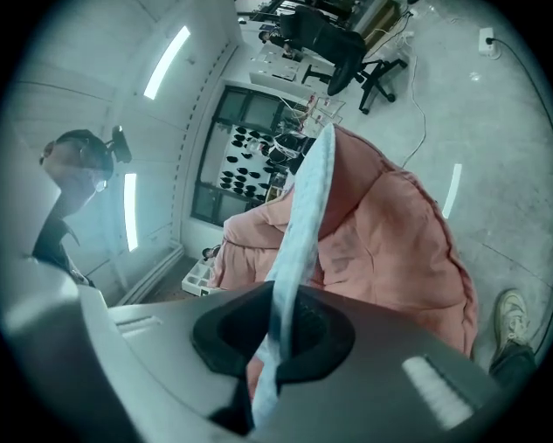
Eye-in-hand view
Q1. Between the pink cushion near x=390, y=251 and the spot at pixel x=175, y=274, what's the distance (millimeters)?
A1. 3889 mm

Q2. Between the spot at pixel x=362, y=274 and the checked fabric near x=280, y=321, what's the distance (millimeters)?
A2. 287 mm

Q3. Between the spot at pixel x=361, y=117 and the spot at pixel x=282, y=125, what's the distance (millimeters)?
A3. 2188 mm

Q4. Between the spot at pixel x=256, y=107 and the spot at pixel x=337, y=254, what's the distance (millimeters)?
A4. 3681 mm

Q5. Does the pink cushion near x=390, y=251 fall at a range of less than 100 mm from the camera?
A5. no

